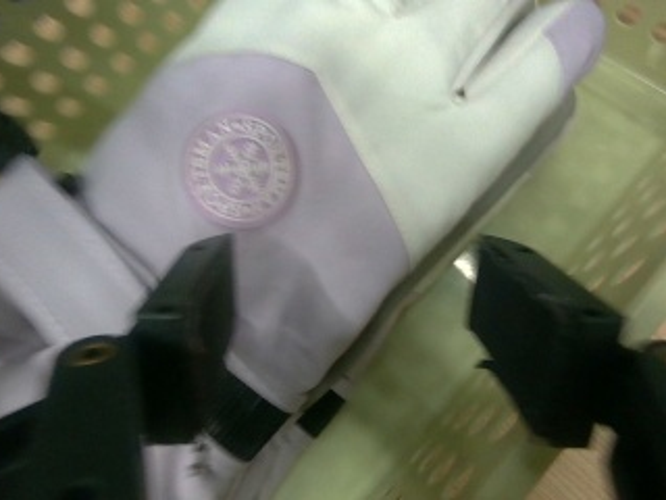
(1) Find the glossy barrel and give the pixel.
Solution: There isn't a glossy barrel in this view.
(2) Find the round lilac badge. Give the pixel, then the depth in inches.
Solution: (x=242, y=169), 3.9 inches
